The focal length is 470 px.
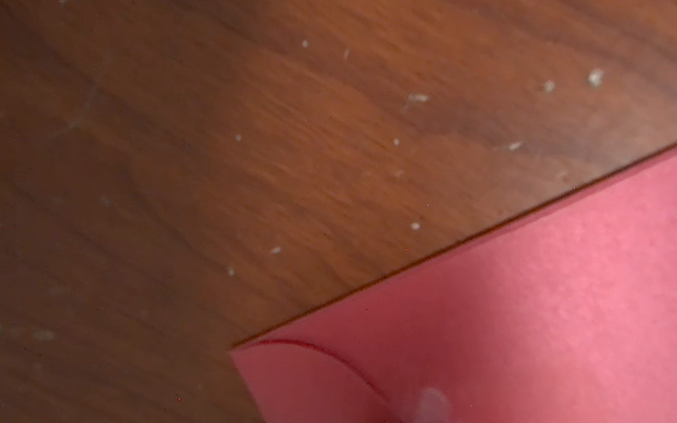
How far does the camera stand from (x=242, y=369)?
0.328ft

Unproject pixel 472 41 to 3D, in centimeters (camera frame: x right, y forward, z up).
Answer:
(2.4, 8.0, 2.8)

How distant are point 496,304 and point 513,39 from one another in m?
0.046

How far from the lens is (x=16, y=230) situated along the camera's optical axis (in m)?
0.103

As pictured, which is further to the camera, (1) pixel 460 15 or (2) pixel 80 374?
(2) pixel 80 374

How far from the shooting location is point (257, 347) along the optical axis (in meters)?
0.098

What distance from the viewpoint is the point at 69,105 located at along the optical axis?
95mm

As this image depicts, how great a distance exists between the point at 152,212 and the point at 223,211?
0.014 metres

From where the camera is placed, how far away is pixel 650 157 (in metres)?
0.079

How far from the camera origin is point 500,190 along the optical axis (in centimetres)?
8.5

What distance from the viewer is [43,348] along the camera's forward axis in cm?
10.8

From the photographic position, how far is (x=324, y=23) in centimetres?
8.4

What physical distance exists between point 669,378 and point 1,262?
134 mm

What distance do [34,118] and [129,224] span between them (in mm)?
26

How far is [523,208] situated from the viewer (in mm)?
85

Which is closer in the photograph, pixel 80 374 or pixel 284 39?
pixel 284 39

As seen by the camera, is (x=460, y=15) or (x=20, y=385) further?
(x=20, y=385)

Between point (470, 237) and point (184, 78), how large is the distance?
0.196 feet

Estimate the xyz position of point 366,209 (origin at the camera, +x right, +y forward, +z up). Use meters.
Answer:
(0.006, 0.090, 0.000)

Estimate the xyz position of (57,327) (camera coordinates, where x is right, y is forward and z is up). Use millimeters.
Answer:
(-57, 106, -22)

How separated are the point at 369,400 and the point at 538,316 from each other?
0.037 metres
